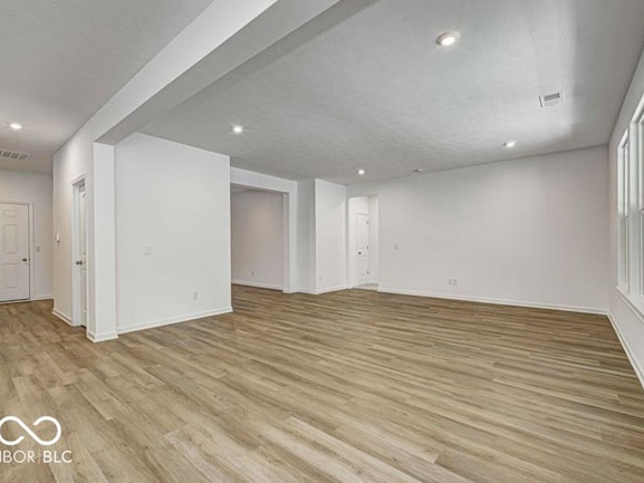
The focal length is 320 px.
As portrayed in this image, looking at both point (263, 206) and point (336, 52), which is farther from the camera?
point (263, 206)

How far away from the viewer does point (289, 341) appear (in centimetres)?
398

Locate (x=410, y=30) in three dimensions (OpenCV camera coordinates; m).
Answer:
(0.63, -1.50, 2.31)

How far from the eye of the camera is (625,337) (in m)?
3.59

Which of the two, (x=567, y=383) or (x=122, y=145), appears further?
(x=122, y=145)

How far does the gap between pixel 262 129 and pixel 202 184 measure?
1587 mm

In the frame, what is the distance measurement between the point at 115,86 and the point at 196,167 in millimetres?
2020

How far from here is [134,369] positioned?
122 inches

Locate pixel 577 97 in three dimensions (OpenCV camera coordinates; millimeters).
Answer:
(2684, -1515, 3428)

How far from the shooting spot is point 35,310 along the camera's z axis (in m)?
5.77

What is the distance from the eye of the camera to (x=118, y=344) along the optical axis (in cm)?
387

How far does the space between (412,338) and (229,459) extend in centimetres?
279

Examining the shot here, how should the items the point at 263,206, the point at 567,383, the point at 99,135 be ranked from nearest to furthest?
the point at 567,383 < the point at 99,135 < the point at 263,206

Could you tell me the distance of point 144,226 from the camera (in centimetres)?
456

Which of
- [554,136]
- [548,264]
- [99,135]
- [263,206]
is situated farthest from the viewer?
[263,206]

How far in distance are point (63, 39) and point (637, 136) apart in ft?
16.4

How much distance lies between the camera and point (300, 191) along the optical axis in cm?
796

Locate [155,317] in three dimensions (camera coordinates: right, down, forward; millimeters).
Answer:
(-2420, 1101, 4676)

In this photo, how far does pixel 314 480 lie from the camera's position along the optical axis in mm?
1647

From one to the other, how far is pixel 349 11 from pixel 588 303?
5902 millimetres

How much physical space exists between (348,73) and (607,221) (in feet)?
16.4

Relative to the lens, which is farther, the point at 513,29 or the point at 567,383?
the point at 567,383

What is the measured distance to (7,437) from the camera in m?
2.02
